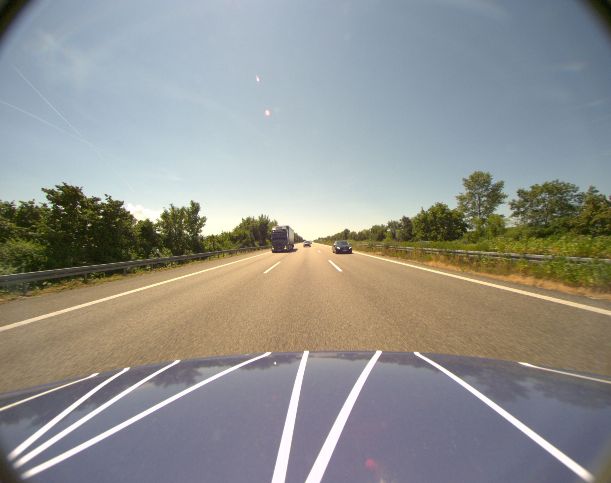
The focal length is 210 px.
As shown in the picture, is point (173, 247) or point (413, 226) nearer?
point (173, 247)

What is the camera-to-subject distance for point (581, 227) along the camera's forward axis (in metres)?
23.9

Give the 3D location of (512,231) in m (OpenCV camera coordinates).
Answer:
(31.91, -1.93, 33.32)

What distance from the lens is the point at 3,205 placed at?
34.7ft

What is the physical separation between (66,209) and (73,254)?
2.52 metres

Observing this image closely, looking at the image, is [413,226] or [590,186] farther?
[413,226]

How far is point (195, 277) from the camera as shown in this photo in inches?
427

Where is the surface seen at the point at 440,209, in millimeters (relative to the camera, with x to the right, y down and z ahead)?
(31265, -7940, 50002)

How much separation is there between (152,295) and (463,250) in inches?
559

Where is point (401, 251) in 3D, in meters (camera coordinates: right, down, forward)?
(8.17, 0.61, 18.51)

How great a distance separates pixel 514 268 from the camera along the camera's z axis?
311 inches

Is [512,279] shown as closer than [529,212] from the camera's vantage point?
Yes

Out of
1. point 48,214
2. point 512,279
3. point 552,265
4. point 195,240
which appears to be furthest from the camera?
point 195,240

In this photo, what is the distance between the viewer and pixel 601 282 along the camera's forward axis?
204 inches

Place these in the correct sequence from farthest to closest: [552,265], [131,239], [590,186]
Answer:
[590,186], [131,239], [552,265]

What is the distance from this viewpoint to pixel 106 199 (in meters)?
14.1

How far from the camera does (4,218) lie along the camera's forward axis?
1066 centimetres

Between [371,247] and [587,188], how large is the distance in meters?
27.5

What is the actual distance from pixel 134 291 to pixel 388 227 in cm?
7659

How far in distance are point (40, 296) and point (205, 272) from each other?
19.6 ft

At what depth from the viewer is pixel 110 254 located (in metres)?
13.8

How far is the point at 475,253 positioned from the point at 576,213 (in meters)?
32.4

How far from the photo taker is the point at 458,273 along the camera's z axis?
9484 millimetres
